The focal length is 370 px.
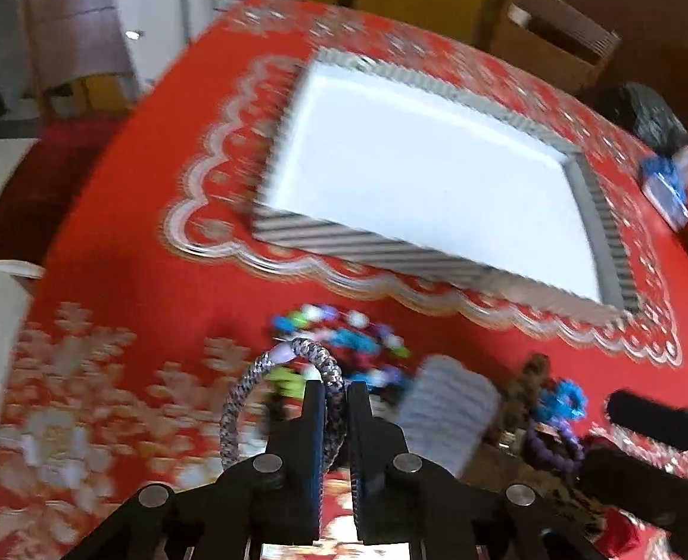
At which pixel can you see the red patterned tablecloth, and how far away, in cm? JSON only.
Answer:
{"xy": [130, 286], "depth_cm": 19.9}

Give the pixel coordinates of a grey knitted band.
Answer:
(447, 404)

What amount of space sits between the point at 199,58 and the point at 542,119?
46.4 cm

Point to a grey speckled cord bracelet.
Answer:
(242, 393)

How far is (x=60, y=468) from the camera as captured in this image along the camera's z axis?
0.452 feet

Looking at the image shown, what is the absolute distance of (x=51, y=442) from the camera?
14.3 centimetres

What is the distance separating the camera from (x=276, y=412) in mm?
181

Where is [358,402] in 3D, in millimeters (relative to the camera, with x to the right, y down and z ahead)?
(4, 36, 106)

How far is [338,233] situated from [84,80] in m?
1.292

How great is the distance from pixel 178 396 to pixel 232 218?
12.2cm

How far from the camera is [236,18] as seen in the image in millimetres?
398

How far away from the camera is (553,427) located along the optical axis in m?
0.217

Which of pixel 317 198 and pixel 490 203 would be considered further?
pixel 490 203

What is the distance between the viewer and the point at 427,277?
242 mm

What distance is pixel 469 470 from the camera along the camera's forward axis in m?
0.173

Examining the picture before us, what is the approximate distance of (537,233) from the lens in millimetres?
307

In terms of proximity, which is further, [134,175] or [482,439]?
[134,175]

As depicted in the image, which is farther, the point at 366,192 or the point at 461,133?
the point at 461,133

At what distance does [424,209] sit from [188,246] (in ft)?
0.579

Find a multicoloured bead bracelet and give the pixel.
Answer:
(349, 334)

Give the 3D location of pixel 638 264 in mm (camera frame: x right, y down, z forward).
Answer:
(370, -27, 352)
